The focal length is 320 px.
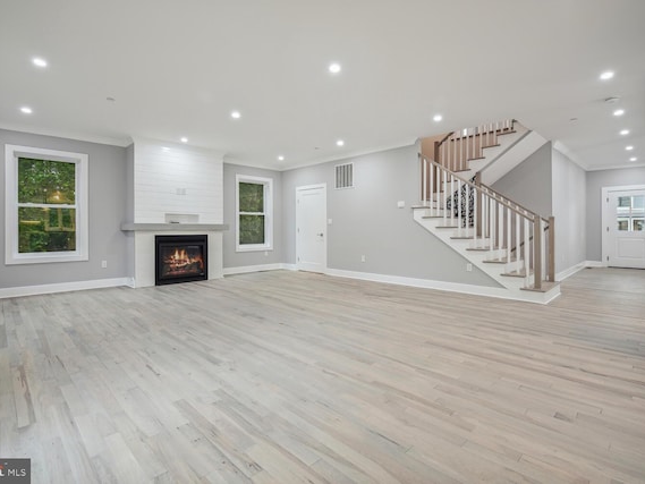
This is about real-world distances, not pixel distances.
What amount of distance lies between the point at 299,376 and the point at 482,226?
440 centimetres

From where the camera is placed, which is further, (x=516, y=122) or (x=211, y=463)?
(x=516, y=122)

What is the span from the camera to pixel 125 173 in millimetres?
6032

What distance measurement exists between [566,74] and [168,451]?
15.6ft

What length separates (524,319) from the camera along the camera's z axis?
380 cm

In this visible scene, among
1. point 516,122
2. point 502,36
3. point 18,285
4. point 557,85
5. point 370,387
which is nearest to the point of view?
point 370,387

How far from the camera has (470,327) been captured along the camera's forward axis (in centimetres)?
348

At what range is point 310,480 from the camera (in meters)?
1.31

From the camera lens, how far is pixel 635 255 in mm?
8390

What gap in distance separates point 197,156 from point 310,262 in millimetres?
3440

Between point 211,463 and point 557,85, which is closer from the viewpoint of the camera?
point 211,463

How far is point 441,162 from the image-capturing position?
683 cm

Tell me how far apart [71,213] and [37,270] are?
3.51ft

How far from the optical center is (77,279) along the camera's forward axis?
550 centimetres

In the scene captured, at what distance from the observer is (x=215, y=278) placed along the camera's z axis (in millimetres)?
6810

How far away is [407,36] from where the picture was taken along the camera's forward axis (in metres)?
2.82

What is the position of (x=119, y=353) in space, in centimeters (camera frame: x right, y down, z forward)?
(-171, 94, 269)

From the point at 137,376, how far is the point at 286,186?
6672 mm

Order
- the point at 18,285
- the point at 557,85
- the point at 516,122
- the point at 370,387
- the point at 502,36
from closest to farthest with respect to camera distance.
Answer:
the point at 370,387 < the point at 502,36 < the point at 557,85 < the point at 18,285 < the point at 516,122

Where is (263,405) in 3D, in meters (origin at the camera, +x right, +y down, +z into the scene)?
(-0.35, 0.96, 1.90)

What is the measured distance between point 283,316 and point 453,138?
5.23 m

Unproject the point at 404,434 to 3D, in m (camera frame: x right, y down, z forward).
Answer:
(0.40, 0.96, 1.62)

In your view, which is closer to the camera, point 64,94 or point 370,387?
point 370,387
